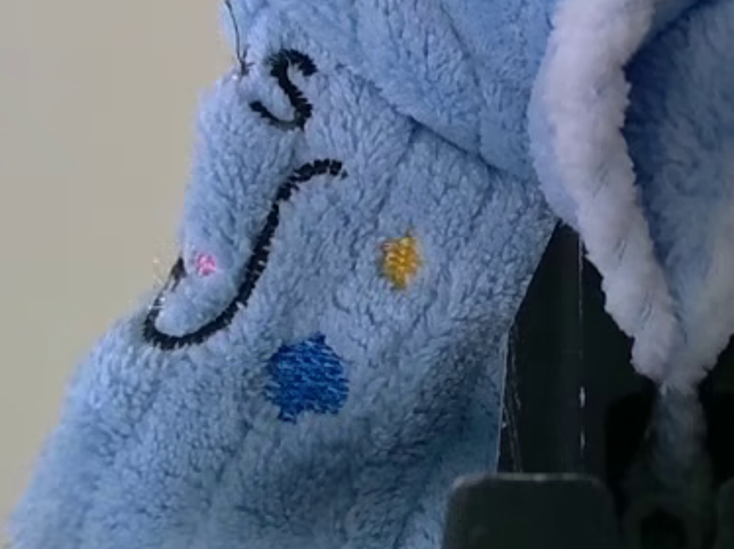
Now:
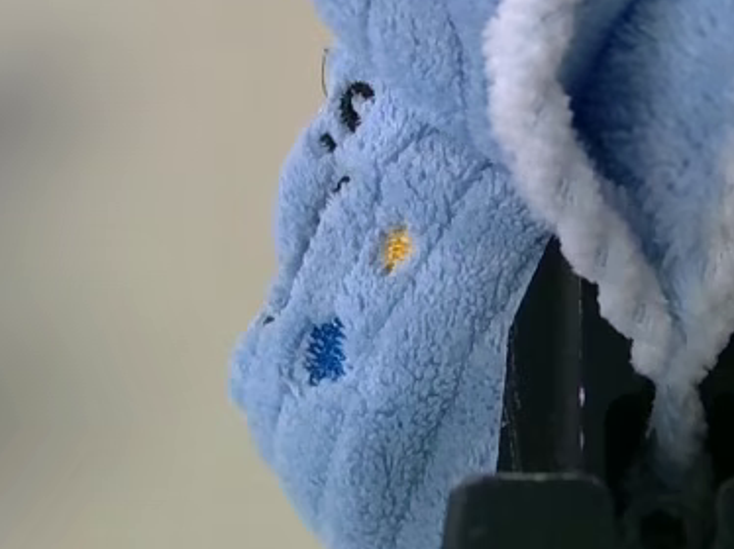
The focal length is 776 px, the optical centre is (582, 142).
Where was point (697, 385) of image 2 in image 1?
moved
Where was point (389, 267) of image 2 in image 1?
moved
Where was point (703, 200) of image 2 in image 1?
moved
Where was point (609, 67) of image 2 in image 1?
moved
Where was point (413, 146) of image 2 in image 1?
moved
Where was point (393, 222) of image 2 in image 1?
moved
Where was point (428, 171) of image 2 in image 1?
moved
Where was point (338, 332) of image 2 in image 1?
moved
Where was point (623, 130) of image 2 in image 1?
moved
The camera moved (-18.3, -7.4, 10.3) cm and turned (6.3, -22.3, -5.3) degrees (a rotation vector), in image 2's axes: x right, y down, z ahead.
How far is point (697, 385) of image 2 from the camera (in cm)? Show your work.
In image 1: it moved, so can't triangulate
Depth: about 7.9 cm
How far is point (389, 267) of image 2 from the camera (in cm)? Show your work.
In image 1: it moved, so can't triangulate
Depth: about 11.5 cm
